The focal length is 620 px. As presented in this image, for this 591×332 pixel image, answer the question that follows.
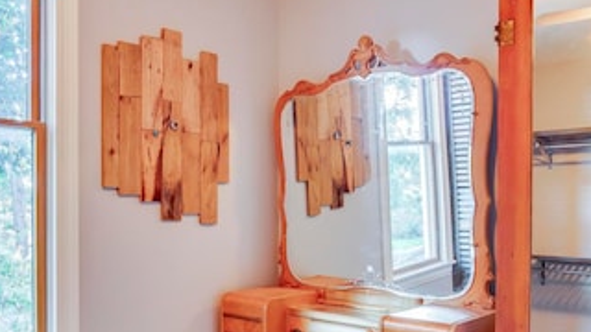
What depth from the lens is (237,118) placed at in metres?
3.40

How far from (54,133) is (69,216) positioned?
361mm

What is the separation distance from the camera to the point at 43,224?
2.47 metres

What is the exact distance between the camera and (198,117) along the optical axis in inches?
124

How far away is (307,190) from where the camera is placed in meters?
3.44

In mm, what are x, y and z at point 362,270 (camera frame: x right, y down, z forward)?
(321, 526, 3183)

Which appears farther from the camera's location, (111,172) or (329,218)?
(329,218)

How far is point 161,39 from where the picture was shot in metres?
2.98

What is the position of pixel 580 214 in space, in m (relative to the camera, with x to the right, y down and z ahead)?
(0.95, 0.17, 2.30)

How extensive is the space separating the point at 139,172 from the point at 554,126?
1697 millimetres

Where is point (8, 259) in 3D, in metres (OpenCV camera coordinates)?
(-1.18, 0.38, 2.37)

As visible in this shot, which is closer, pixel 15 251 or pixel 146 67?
pixel 15 251

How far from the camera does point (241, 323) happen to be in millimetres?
3103

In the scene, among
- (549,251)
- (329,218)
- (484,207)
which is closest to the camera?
(549,251)

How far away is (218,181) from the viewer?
3254 mm

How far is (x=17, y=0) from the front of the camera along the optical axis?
8.03 ft

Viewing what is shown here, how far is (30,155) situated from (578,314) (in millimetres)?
2132

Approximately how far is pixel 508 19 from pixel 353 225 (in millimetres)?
1268

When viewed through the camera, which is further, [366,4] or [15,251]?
[366,4]

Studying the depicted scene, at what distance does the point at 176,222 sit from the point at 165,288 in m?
0.33

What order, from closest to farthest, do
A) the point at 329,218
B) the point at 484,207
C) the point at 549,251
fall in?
the point at 549,251 → the point at 484,207 → the point at 329,218

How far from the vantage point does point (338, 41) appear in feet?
11.2

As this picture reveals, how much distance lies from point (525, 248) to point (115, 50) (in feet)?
6.11
